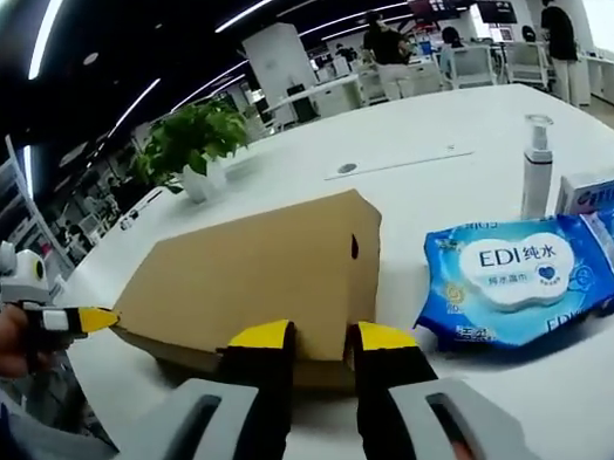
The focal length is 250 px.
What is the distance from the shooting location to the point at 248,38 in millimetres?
4286

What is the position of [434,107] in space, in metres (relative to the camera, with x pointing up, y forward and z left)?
(0.372, 0.610, -0.383)

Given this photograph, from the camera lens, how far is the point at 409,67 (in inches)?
80.15

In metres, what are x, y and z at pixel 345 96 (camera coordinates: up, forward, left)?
(1.658, 2.725, -0.457)

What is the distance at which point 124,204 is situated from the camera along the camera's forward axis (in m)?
2.416

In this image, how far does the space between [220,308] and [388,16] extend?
638.5 cm

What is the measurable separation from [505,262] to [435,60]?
2989 mm

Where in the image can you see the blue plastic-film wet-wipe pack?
(532, 279)

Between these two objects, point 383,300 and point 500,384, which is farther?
point 383,300

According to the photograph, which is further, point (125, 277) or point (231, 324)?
point (125, 277)

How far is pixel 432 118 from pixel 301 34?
6.128 meters

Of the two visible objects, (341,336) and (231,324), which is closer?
(341,336)

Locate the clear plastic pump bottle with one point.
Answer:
(538, 173)

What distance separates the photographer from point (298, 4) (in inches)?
134.25

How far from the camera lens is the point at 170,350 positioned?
6.32 inches

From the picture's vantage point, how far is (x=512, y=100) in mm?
466

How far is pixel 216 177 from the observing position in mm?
698

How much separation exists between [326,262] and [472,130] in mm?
486

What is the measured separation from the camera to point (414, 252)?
0.249 m
